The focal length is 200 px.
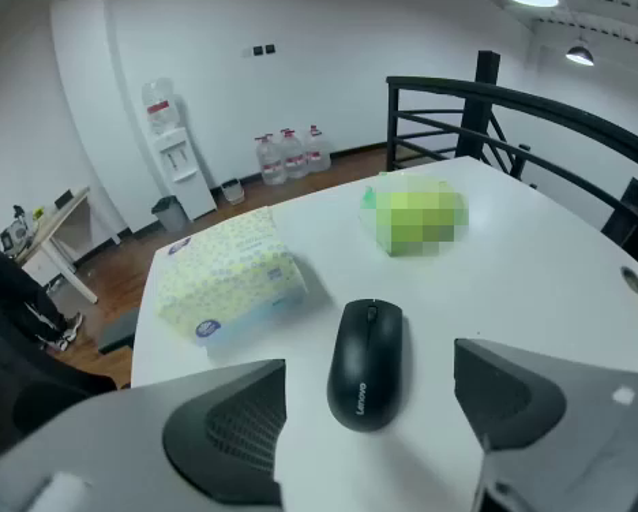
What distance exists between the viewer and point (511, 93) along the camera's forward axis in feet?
1.40

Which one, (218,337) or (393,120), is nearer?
(218,337)

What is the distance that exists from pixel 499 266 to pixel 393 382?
219 millimetres

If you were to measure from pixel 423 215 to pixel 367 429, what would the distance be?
24.8cm

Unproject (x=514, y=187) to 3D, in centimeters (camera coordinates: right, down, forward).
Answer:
(45.7, -16.5, 33.8)

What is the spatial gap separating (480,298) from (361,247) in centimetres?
17.0

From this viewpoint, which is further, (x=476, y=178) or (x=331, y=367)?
(x=476, y=178)

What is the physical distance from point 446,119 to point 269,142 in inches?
99.64

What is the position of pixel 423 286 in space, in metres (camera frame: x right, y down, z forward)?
(0.123, 0.037, 0.223)

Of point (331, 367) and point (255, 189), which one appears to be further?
point (255, 189)

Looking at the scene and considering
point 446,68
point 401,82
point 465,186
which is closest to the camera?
point 465,186

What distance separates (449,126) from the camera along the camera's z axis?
0.80 meters

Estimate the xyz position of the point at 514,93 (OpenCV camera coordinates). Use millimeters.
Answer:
(690, -620, 417)

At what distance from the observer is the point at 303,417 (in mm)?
155

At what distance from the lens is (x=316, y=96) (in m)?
1.97

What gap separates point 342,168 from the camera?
7.621 feet

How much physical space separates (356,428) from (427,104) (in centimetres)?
332.6

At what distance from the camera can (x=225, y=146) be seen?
204.0 centimetres

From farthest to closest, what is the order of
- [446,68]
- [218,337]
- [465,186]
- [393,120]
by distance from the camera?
1. [446,68]
2. [393,120]
3. [465,186]
4. [218,337]

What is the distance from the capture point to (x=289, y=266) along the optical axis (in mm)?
203

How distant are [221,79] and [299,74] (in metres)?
0.79

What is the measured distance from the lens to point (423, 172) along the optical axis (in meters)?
0.43

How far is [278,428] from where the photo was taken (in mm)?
78
